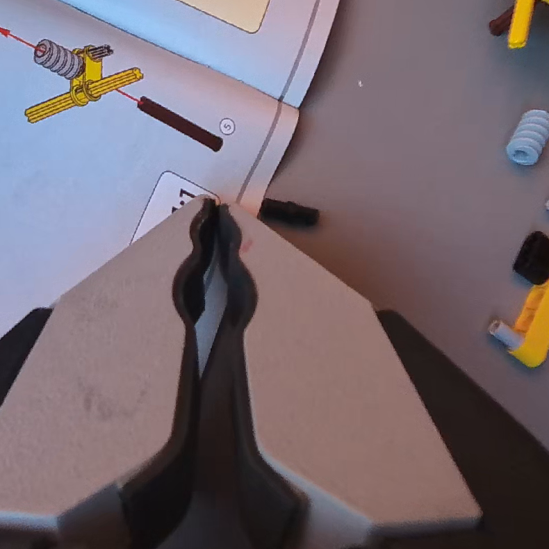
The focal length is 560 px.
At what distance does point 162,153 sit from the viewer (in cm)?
15.0

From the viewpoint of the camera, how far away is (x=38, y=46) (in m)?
0.14

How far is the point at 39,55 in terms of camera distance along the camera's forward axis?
142 mm

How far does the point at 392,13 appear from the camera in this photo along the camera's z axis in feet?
0.62

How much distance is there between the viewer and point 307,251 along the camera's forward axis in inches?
6.39

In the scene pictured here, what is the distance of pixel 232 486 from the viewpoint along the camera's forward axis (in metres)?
0.14

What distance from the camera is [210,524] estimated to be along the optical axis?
5.49 inches

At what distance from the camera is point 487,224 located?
0.606 ft

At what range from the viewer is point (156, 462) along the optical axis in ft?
0.23
